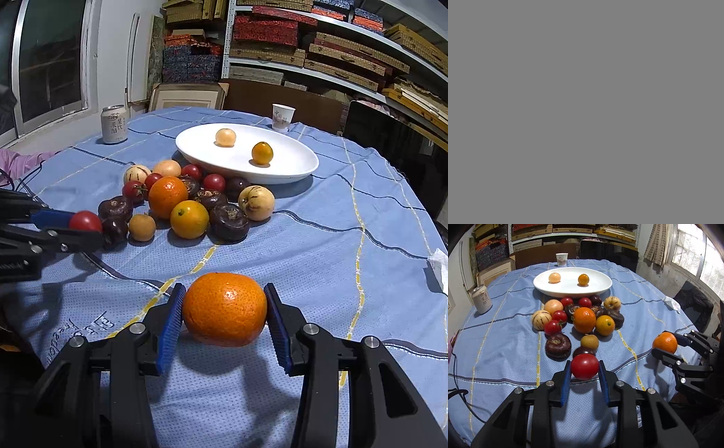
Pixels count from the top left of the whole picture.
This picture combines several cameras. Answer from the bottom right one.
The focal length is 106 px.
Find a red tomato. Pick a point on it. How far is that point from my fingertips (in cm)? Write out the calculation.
Where the fingertips would meet: at (584, 365), depth ≈ 13.1 cm
Red tomato: at (584, 366), depth ≈ 10.6 cm
Ahead = object depth − fingertip depth = 10.6 − 13.1 = -2.5 cm
Right of the fingertips ≈ 0.0 cm
Down from the fingertips ≈ -0.5 cm
Total distance = √(ahead² + right² + down²) = √((-2.5)² + 0.0² + (-0.5)²) = 2.5 cm
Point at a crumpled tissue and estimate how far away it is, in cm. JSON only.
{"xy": [671, 304], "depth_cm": 28.2}
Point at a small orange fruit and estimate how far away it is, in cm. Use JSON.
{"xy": [583, 279], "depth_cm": 29.5}
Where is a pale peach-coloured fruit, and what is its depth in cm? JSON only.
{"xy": [554, 277], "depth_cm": 30.5}
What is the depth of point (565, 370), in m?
0.097
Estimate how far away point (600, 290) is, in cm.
24.7
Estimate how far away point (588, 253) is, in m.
2.480
